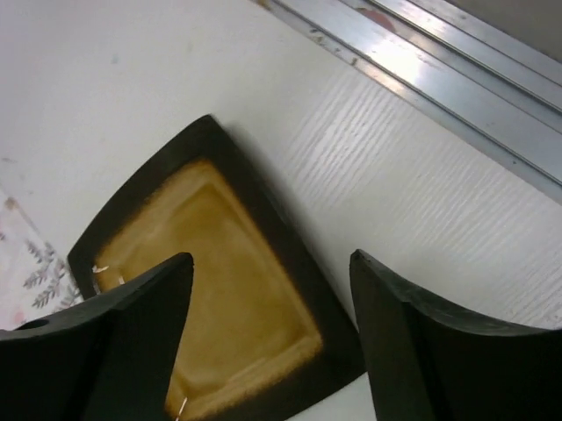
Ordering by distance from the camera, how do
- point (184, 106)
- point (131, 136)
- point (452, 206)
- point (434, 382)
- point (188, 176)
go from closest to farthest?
point (434, 382) → point (452, 206) → point (188, 176) → point (184, 106) → point (131, 136)

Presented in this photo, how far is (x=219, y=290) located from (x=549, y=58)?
245 mm

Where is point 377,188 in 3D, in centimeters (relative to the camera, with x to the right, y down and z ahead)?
(5.8, -1.5, 21.4)

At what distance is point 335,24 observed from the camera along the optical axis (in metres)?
0.224

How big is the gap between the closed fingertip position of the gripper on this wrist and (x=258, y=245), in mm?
85

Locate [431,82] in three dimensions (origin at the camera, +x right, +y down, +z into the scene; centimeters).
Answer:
(8.8, -7.7, 20.3)

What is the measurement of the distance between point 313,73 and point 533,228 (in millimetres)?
157

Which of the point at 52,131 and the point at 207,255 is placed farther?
the point at 52,131

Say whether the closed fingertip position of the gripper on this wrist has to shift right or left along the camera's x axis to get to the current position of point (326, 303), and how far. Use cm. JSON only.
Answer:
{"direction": "right", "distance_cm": 3.1}

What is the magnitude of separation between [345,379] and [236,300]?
0.301 feet

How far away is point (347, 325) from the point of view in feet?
0.664

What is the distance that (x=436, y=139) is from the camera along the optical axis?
198mm

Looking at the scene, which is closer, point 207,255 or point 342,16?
point 342,16

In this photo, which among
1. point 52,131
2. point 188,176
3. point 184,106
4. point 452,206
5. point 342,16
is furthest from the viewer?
point 52,131

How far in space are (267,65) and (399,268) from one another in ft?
0.533

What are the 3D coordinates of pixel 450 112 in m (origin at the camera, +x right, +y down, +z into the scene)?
(0.096, -0.058, 0.198)

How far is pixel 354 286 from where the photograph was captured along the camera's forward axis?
5.58 inches

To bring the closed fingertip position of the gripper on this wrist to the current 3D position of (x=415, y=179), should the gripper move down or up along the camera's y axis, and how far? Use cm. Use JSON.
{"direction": "up", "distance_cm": 3.9}

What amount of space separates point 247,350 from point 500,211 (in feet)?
0.607

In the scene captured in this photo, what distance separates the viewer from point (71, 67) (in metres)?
0.324

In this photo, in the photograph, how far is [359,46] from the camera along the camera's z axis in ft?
0.714

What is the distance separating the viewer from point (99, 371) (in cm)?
7.5

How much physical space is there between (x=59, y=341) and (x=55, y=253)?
0.342m

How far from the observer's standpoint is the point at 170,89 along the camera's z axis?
0.909ft

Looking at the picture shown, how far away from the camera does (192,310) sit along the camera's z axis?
0.269 meters

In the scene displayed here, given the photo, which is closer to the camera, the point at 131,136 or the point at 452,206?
the point at 452,206

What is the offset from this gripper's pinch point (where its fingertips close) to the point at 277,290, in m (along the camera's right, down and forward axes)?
(0.001, 0.033, 0.085)
